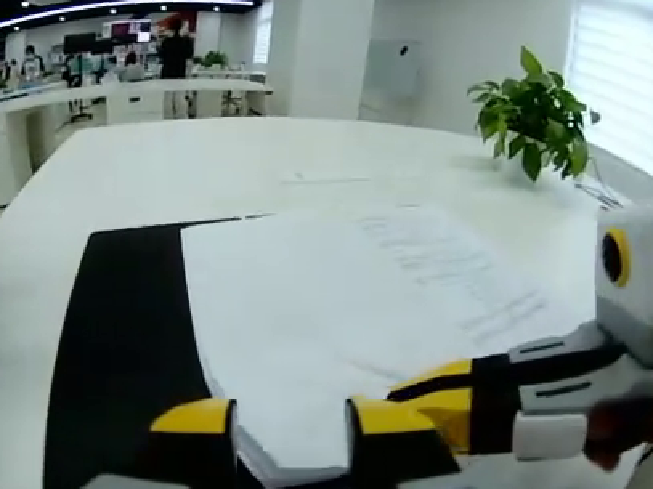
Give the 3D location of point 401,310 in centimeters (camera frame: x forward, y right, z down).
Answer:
(27.5, 6.4, 5.5)

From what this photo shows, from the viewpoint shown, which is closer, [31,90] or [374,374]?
[374,374]

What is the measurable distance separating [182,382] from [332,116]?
3.031 metres

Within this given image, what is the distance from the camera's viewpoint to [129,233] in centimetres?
33.0

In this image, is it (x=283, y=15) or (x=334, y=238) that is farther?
(x=283, y=15)

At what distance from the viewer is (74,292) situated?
0.764 ft

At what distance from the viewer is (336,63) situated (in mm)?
2670

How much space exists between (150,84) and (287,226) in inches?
100.69

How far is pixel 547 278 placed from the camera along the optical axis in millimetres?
375

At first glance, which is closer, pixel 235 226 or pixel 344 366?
pixel 344 366

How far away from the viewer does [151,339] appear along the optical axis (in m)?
0.213

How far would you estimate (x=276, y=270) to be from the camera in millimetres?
305

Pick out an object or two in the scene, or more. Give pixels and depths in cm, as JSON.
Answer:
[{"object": "potted plant", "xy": [536, 119], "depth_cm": 72.1}]

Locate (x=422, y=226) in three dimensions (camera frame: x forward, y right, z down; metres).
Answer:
(0.423, 0.124, -0.023)

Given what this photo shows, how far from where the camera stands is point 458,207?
0.537 metres

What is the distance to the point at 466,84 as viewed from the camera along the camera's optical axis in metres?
2.591

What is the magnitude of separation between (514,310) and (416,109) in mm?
3286

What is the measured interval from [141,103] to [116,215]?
1.951 m
